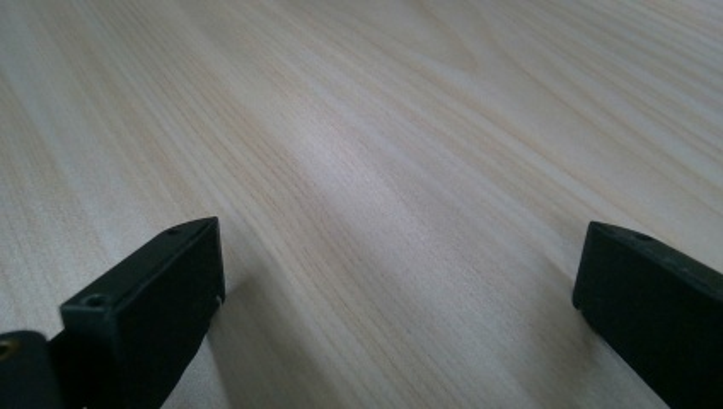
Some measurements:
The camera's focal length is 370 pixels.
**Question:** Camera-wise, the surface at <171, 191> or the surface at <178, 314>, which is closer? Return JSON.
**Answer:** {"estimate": "surface at <178, 314>"}

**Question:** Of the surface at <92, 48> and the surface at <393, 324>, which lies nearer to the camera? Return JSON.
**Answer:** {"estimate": "surface at <393, 324>"}

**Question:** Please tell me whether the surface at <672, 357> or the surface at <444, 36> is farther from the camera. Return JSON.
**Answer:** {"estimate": "surface at <444, 36>"}

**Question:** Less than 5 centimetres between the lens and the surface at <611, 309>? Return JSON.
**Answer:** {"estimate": false}

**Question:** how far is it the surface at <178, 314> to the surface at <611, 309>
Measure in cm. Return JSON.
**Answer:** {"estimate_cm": 8.6}

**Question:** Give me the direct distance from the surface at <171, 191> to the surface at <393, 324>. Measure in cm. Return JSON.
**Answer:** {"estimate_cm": 7.8}

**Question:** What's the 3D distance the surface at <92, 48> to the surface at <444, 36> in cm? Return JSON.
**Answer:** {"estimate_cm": 13.7}

